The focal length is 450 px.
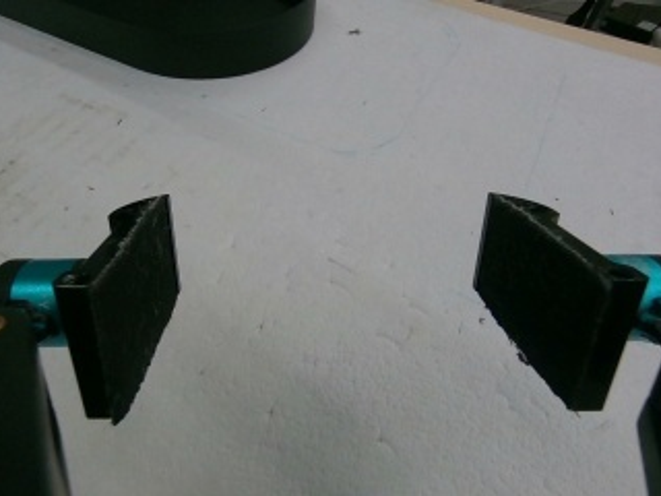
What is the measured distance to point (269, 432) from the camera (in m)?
0.148

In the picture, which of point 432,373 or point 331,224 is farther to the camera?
point 331,224

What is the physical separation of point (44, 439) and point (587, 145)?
0.285 m

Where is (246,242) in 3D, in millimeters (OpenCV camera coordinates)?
(-37, -2, 196)

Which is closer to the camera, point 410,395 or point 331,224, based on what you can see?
point 410,395

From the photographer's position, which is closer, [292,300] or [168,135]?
[292,300]

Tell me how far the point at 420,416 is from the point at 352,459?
28 millimetres

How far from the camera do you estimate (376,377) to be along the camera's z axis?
164mm

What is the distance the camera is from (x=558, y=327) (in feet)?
0.298

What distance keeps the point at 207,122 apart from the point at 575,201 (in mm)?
195

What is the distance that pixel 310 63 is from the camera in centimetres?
29.2

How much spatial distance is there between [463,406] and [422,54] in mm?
238

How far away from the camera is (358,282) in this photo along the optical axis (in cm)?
18.9

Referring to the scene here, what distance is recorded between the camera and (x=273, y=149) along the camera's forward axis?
237 millimetres

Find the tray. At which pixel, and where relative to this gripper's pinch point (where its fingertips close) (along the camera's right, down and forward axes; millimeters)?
[164, 32], offset (-94, -131, 137)

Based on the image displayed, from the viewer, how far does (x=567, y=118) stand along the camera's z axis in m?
0.274

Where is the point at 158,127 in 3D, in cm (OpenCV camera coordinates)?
(-9.5, -6.7, 24.0)

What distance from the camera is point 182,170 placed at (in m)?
0.221
